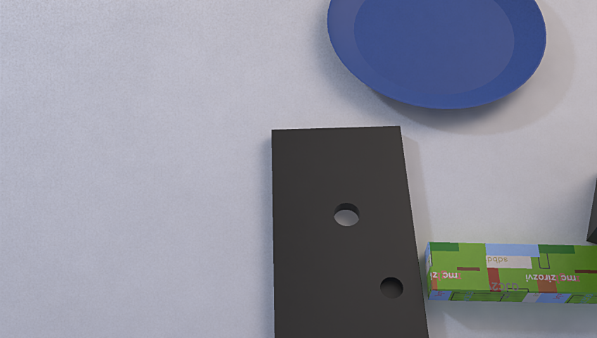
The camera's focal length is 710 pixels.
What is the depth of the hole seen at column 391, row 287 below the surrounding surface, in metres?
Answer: 0.007
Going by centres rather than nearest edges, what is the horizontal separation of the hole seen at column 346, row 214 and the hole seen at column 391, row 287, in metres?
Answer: 0.062
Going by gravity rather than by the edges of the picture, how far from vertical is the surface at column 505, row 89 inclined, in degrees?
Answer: 60
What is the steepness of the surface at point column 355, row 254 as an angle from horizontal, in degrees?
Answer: 0
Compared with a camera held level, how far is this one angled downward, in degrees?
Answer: 58
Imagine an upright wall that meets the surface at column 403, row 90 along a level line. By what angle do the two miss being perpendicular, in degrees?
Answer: 22
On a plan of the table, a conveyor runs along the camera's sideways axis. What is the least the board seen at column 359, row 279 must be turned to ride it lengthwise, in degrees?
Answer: 88
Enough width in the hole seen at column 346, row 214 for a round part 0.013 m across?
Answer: Yep
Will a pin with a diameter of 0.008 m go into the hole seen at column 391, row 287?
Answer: Yep
